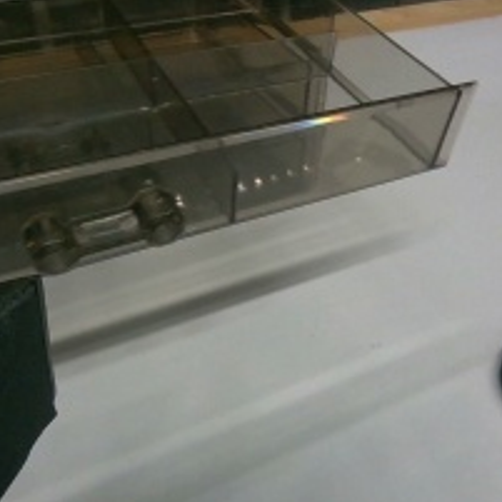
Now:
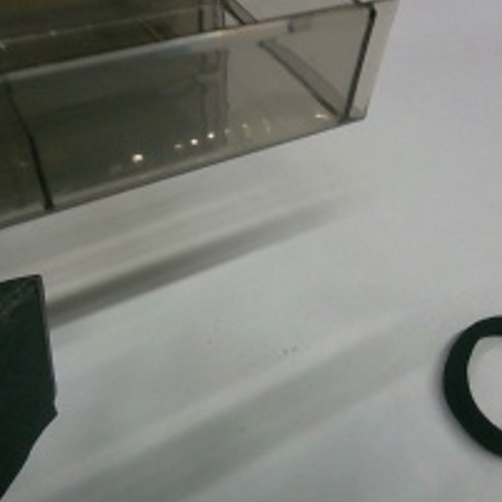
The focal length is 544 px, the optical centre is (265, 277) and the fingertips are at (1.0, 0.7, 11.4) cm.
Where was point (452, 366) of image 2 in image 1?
out of view
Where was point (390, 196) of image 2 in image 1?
[453, 229]
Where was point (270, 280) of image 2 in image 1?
[357, 292]
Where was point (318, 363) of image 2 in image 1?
[398, 356]
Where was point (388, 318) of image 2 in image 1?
[454, 325]
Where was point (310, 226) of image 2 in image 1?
[389, 250]
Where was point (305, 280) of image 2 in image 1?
[386, 293]
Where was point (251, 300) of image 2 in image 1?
[342, 306]
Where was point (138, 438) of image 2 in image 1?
[241, 411]
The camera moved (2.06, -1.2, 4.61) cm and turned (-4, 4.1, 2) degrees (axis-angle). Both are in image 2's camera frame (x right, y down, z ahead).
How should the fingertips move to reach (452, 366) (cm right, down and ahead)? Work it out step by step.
Match in image 1: out of view, so can't triangulate
Depth by eye ≈ 16.6 cm
Right of the camera = (x − centre x) × depth ÷ focal length = (452 − 265) × 16.6 ÷ 544 = 5.7 cm
Down from the camera = (y − centre y) × depth ÷ focal length = (366 − 277) × 16.6 ÷ 544 = 2.7 cm
From the fingertips = (right, down, depth) − fingertips = (5.7, 2.7, 16.6) − (1.0, 0.7, 11.4) = (4.7, 2.0, 5.2) cm
Would closing now pinch that exact spot? no
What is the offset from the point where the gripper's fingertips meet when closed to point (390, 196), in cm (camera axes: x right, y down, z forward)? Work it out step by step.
Match in image 1: (453, 229)
Lens distortion: small, but the parallax is too slight for a reliable depth
Depth by eye ≈ 22.2 cm
Right of the camera = (x − centre x) × depth ÷ focal length = (390 − 265) × 22.2 ÷ 544 = 5.1 cm
Down from the camera = (y − centre y) × depth ÷ focal length = (196 − 277) × 22.2 ÷ 544 = -3.3 cm
From the fingertips = (right, down, depth) − fingertips = (5.1, -3.3, 22.2) − (1.0, 0.7, 11.4) = (4.1, -4.0, 10.8) cm
Would closing now pinch that exact spot? no
